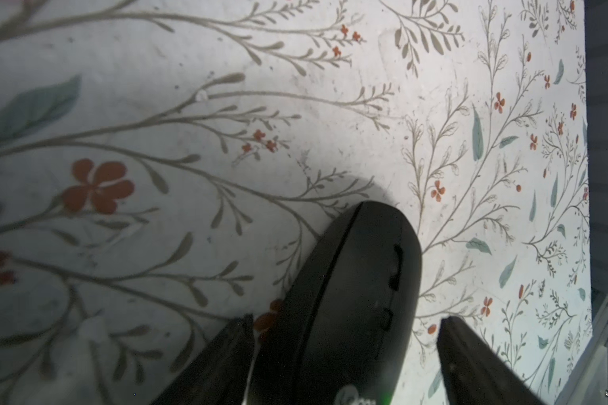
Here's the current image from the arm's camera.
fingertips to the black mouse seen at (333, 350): 1.1 cm
